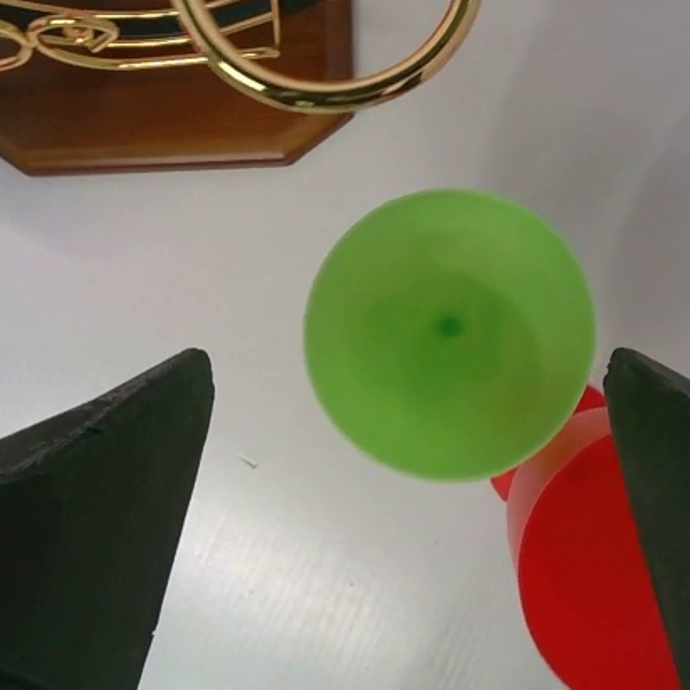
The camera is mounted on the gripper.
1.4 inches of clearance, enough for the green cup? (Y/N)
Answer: N
